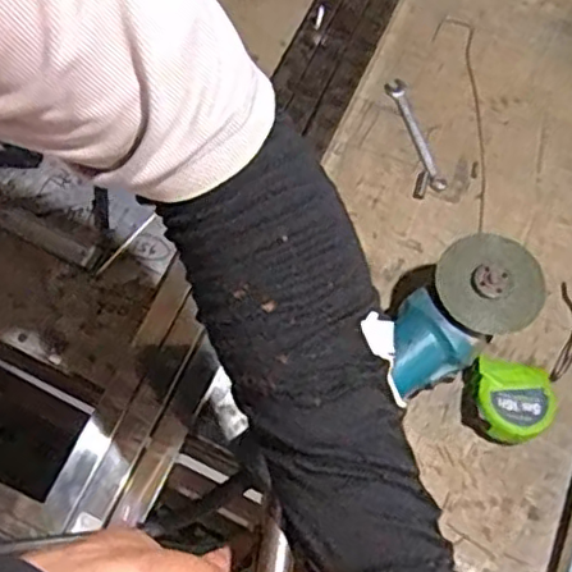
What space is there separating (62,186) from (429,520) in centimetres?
48.7

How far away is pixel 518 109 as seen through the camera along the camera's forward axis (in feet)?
2.63

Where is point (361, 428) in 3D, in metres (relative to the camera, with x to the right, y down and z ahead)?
(0.037, 0.070, 0.374)

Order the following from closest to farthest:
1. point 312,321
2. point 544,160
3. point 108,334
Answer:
point 312,321 < point 108,334 < point 544,160

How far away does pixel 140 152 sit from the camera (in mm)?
339

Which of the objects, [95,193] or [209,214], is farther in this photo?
[95,193]

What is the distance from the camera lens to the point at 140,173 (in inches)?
13.73

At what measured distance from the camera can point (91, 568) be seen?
34.7 centimetres

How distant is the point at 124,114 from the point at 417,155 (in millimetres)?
488

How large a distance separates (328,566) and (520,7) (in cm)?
68.6

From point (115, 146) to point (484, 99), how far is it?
55.9 centimetres

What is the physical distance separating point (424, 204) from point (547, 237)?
0.12m

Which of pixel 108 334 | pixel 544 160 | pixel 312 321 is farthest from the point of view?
pixel 544 160

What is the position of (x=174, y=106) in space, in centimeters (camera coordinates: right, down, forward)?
(-5.0, -8.1, 33.7)

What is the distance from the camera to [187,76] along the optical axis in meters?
0.34

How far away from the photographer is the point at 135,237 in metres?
0.70

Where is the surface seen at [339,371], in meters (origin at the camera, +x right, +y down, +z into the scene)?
(0.026, 0.042, 0.373)

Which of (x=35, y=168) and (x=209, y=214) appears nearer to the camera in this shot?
(x=209, y=214)

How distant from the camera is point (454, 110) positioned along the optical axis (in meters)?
0.79

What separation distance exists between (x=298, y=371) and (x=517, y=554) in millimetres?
352

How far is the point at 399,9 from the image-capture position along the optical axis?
850mm

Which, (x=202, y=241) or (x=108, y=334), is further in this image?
(x=108, y=334)

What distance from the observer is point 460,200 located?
755 mm
